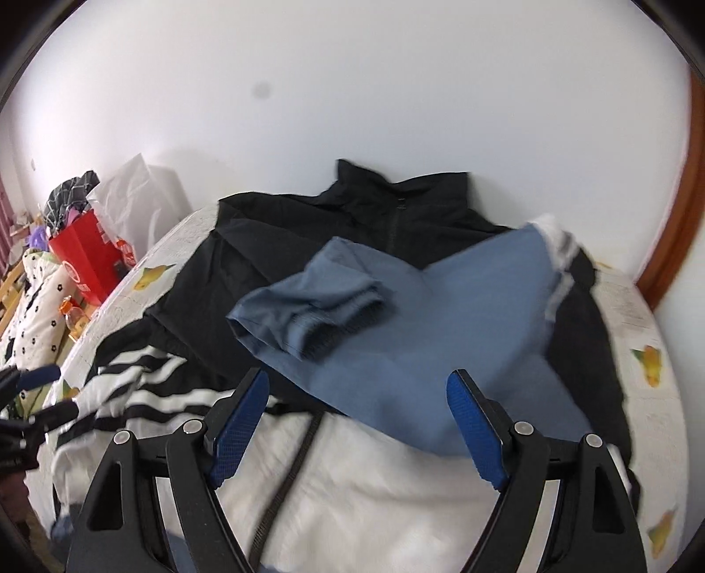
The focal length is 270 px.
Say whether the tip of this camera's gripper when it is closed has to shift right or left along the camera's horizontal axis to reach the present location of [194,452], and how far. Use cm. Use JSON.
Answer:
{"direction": "left", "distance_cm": 4.4}

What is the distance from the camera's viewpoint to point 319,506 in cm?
13.9

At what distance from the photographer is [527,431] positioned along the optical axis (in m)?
0.06

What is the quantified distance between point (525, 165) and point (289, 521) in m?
0.54

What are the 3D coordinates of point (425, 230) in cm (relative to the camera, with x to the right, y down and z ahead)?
(8.9, -8.8, 33.7)

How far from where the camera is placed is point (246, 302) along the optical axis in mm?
207

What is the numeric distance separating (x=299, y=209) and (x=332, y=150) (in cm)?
14.2

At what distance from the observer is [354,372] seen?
0.20 meters

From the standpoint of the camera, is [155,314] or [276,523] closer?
[276,523]

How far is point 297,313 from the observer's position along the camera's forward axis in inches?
8.58

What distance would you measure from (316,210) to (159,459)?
375mm

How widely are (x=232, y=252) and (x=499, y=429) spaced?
33.7 centimetres

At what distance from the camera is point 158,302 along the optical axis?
262 millimetres

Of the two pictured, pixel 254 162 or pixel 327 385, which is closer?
pixel 327 385

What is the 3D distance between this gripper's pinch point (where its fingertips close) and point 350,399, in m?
0.06

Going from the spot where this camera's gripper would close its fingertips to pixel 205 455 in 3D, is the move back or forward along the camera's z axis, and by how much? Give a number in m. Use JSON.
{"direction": "back", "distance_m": 0.074}

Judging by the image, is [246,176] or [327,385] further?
[246,176]

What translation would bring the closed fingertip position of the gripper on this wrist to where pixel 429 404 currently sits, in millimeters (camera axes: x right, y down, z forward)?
(49, 36, 42)

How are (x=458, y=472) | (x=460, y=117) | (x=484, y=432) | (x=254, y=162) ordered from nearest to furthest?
(x=484, y=432)
(x=458, y=472)
(x=460, y=117)
(x=254, y=162)

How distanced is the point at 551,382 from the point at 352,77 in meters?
0.48

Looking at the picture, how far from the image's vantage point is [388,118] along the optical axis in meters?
0.37

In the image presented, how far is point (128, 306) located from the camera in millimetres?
269

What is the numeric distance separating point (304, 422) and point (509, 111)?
0.49 m

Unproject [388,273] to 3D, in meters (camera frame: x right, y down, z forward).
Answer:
(0.033, -0.027, 0.283)

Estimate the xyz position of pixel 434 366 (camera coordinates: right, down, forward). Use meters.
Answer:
(0.058, 0.051, 0.194)

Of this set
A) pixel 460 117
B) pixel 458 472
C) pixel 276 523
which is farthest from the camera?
pixel 460 117

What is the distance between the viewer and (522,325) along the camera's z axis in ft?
0.61
